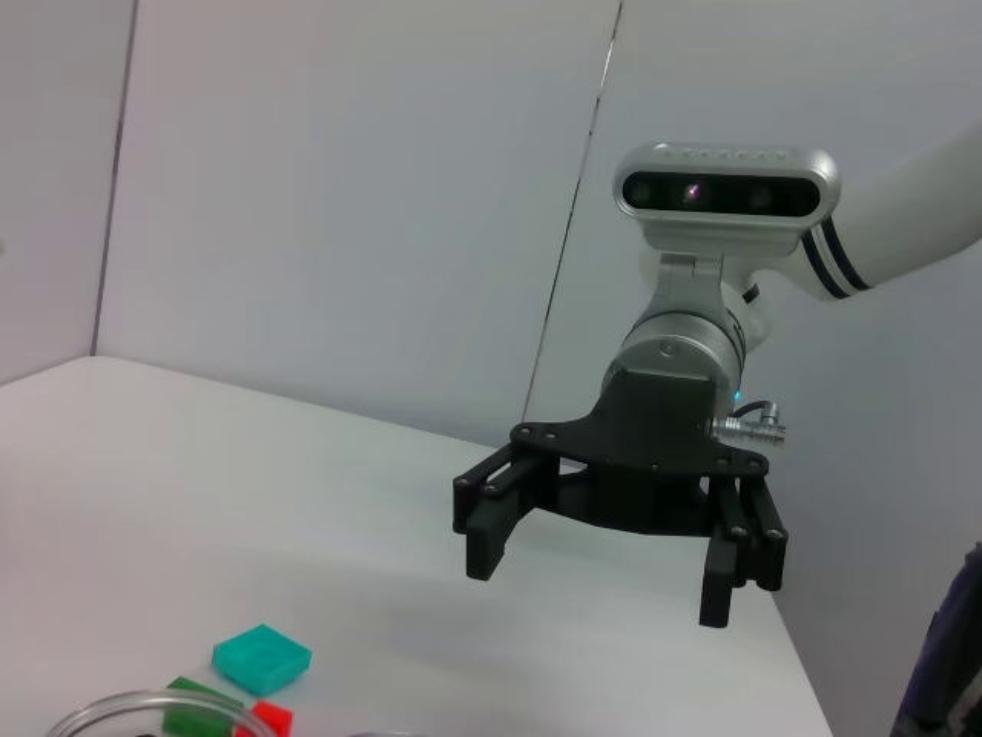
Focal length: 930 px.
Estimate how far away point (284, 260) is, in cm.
82.9
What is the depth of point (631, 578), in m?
0.63
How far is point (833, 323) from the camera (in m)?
0.81
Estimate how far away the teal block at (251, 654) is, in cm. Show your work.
True size ≈ 3.6 cm
Edges: (227, 639), (294, 680)
Size in the image = √((294 − 227)² + (680 − 639)²) = 79 px
Depth = focal length × true size / size in the image = 930 × 3.6 / 79 = 42.4 cm
